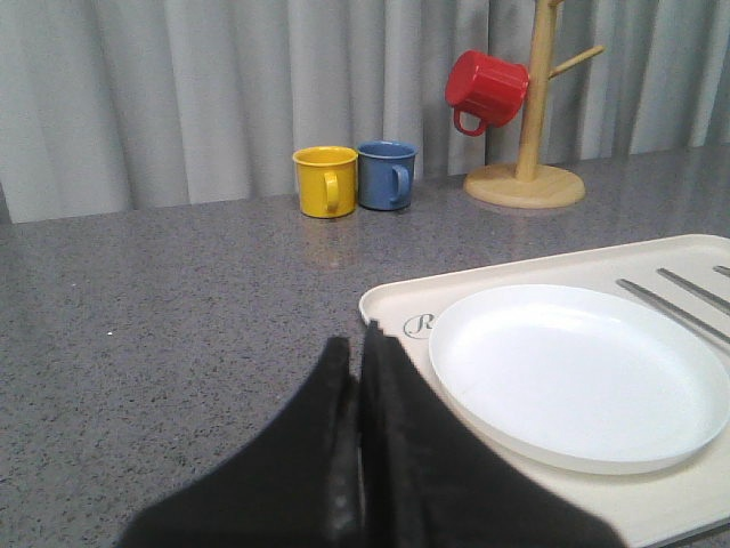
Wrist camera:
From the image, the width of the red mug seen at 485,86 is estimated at 8.7 cm.
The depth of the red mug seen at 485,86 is 62.0 cm.
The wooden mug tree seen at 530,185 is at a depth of 70.4 cm.
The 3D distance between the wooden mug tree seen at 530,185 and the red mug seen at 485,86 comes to 15.1 cm.
